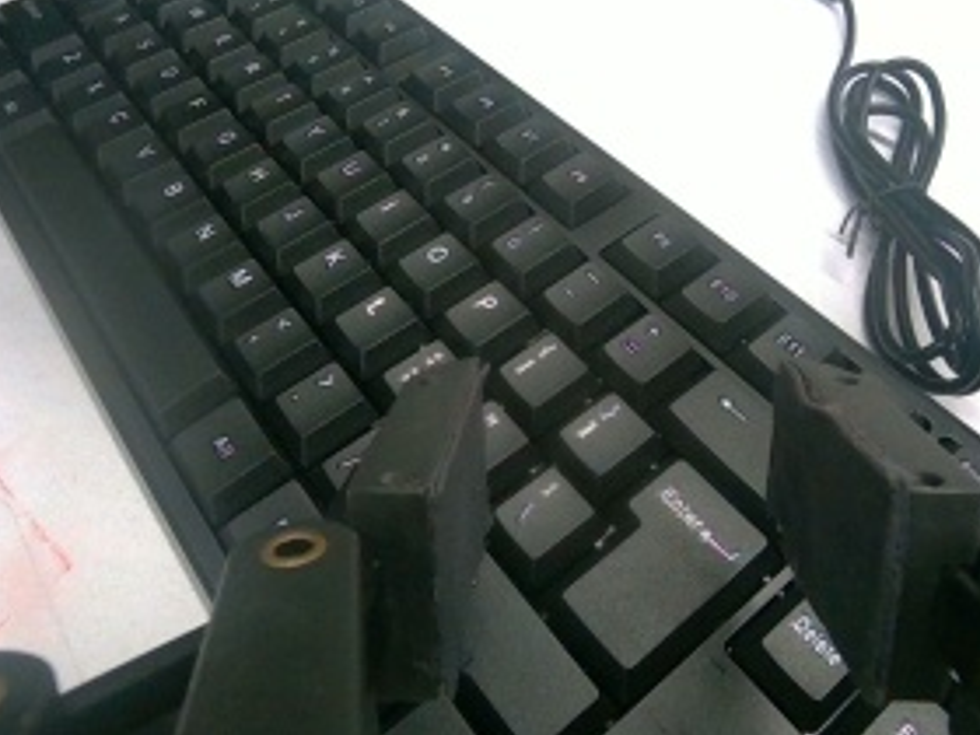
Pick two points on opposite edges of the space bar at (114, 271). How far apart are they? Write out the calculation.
Physical span ≈ 1.6 cm
Opposite edges: (80, 295), (141, 254)
Span in the image = √((141 - 80)² + (295 - 254)²) = 73 px
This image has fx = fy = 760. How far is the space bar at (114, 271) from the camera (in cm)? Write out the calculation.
Distance from the camera = focal length · physical span / span in the image = 760 · 1.6 / 73 = 16.7 cm
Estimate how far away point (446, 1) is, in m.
0.268
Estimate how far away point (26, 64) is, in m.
0.224
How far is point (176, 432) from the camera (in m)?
0.150
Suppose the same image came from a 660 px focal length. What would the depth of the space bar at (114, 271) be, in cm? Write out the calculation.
Distance from the camera = focal length · physical span / span in the image = 660 · 1.6 / 73 = 14.5 cm
